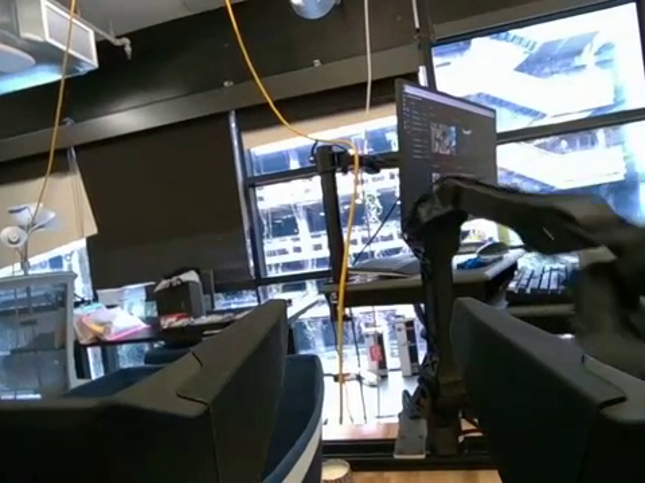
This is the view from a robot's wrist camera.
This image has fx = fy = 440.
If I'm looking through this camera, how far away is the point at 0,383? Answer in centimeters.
The depth is 110.4 centimeters.
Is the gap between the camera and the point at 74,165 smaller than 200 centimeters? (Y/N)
N.
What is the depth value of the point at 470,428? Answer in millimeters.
It's roughly 730 millimeters from the lens.
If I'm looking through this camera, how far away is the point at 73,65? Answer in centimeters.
Around 273.6 centimeters.
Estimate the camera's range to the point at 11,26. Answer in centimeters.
Its depth is about 230.6 centimeters.
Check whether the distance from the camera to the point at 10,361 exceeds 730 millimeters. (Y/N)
Y.
